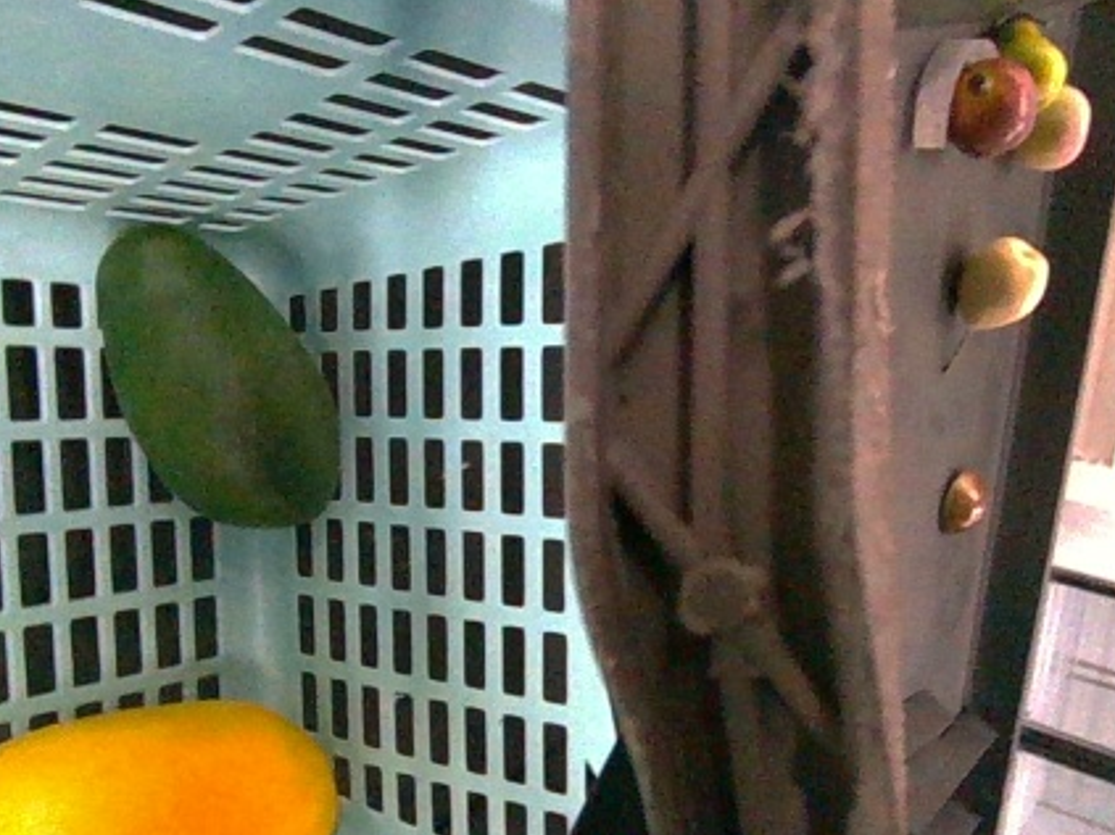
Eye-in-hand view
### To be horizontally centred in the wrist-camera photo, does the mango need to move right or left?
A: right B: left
A

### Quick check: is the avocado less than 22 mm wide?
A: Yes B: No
B

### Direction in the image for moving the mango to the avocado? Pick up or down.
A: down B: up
B

